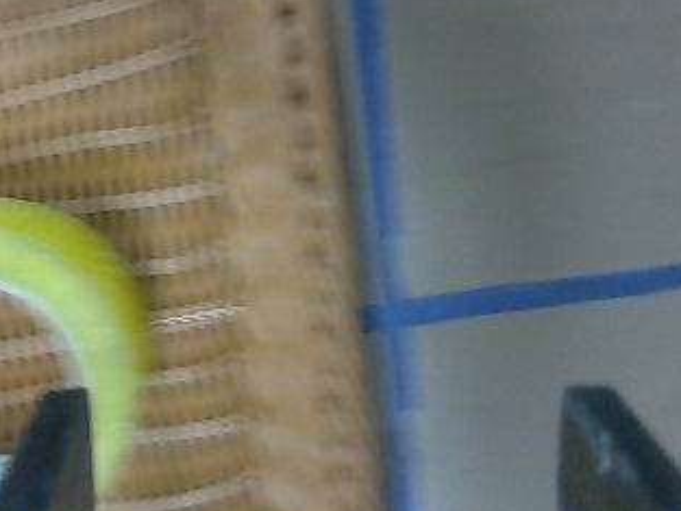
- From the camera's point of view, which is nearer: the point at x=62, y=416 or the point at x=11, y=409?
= point at x=62, y=416
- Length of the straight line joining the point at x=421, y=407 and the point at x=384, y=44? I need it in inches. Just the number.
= 5.2
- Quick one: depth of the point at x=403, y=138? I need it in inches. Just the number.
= 14.0
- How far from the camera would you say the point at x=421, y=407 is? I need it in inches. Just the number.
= 15.0
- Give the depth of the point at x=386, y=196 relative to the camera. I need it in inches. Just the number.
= 14.2
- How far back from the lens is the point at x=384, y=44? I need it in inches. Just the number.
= 13.7
